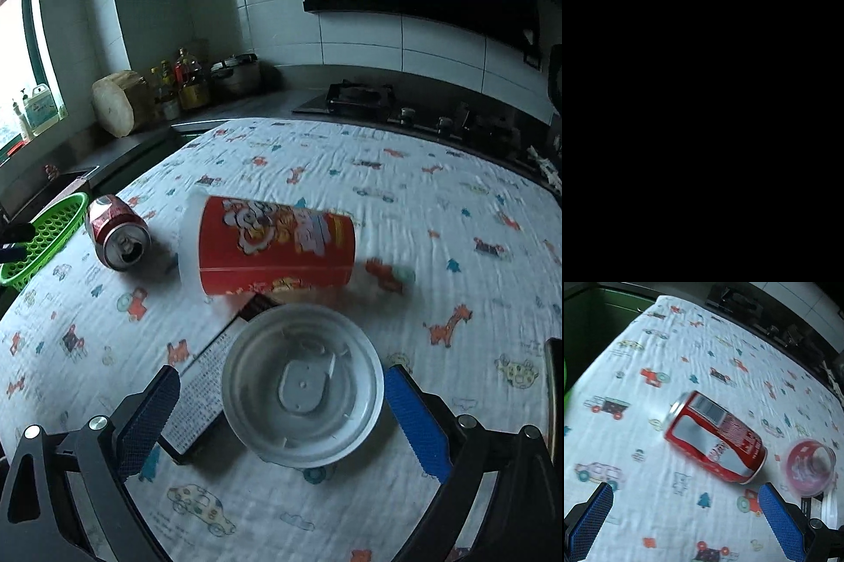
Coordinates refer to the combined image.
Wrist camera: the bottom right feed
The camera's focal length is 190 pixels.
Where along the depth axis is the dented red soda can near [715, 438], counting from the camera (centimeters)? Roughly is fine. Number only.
18
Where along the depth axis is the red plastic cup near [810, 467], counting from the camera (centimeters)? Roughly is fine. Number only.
24
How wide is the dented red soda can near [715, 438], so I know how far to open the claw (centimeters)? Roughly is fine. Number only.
6
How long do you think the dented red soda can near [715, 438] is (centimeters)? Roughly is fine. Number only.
11
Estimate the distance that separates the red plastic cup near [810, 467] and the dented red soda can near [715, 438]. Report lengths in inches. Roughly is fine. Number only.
7
